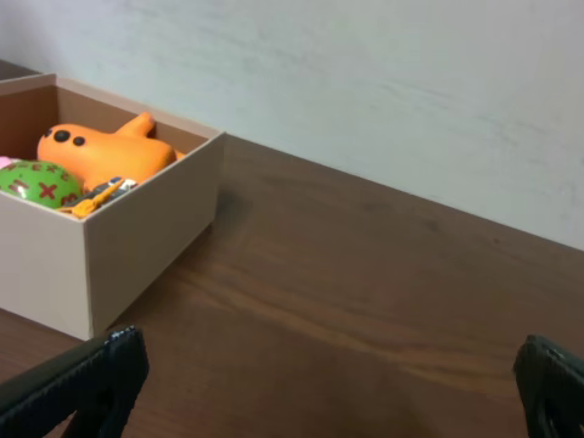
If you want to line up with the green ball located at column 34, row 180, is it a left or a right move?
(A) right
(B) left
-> B
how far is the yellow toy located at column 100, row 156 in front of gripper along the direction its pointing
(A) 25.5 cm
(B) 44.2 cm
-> A
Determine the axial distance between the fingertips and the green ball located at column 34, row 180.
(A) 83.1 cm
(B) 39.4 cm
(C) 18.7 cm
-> C
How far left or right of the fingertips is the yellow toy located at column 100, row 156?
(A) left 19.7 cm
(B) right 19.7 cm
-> A
